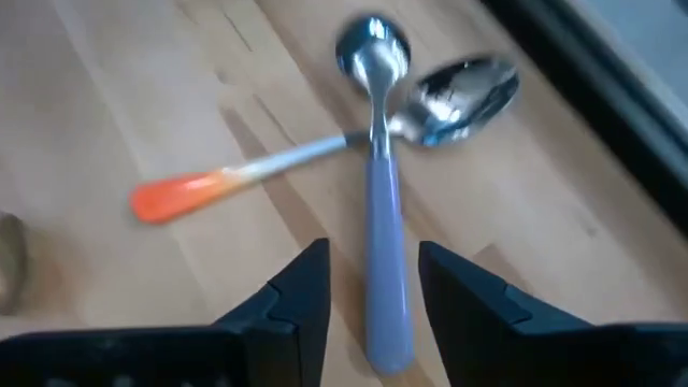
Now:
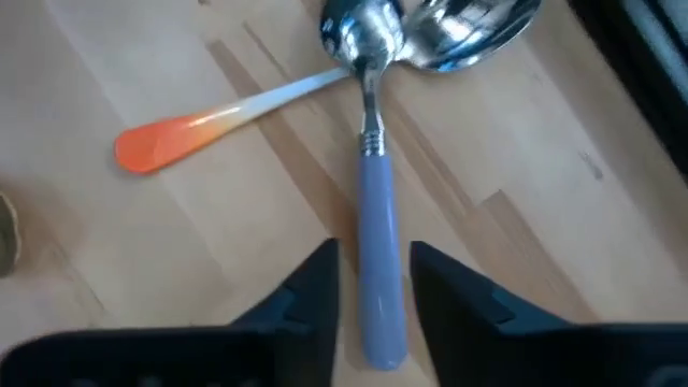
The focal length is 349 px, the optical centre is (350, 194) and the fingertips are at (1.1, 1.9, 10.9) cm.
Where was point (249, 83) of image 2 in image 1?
[258, 148]
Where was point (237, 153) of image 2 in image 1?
[243, 210]
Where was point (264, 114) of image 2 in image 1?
[272, 175]
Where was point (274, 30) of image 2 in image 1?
[281, 102]
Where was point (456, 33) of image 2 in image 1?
[440, 113]
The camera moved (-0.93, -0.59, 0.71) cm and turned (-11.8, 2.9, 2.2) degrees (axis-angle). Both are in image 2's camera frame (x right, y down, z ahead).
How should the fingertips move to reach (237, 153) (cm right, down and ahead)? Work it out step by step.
Match in image 1: (243, 210)
Lens distortion: small
Corrected for the turn = (243, 210) rotated by (11.8, -2.9, -2.2) degrees = (221, 142)
Parallax in x = 221 - 237 = -16 px
Pixels from centre = 221 - 350 = -129 px
Depth = (focal length * move right - pixels from centre * move ahead) / parallax = (349 * (-0.93) - (-129) * 0.71) / (-16) = (-324.57 - (-91.59)) / (-16) = -232.98 / (-16) = 14.6 cm
Right of the camera = (x - centre x) * depth / focal length = (237 - 350) * 14.6 / 349 = -4.7 cm
Down from the camera = (y - centre y) * depth / focal length = (153 - 194) * 14.6 / 349 = -1.7 cm
From the fingertips = (right, down, depth) - fingertips = (-4.7, -1.7, 14.6) - (1.1, 1.9, 10.9) = (-5.8, -3.6, 3.7) cm
Would the fingertips close on that exact spot? no
